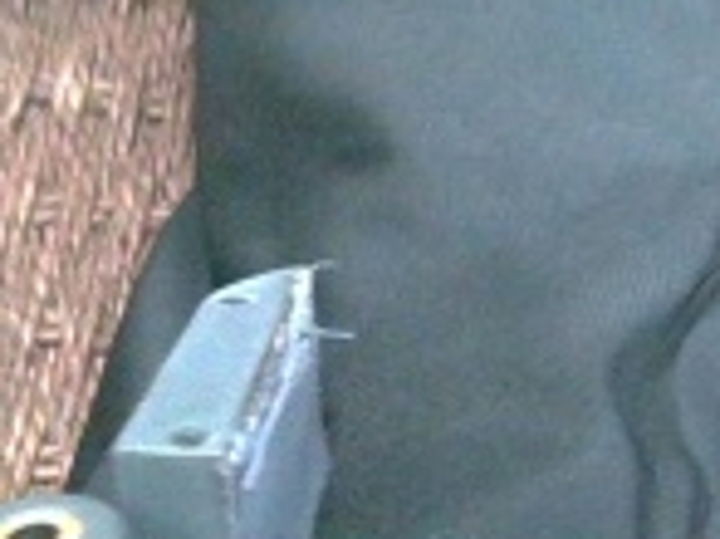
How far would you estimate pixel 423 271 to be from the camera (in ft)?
0.50

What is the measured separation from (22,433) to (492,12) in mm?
119

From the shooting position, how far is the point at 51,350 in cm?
21.3

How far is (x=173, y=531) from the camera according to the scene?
0.08 m

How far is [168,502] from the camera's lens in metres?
0.08

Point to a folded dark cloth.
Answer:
[551,120]

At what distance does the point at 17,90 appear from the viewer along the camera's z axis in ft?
0.76

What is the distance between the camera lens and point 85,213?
8.81 inches

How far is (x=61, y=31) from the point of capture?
0.779 ft

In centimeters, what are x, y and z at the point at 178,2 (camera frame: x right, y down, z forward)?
(-4.0, -5.9, 24.4)

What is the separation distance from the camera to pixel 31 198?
0.733ft

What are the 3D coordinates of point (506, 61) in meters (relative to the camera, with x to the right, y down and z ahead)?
(0.022, -0.030, 0.157)
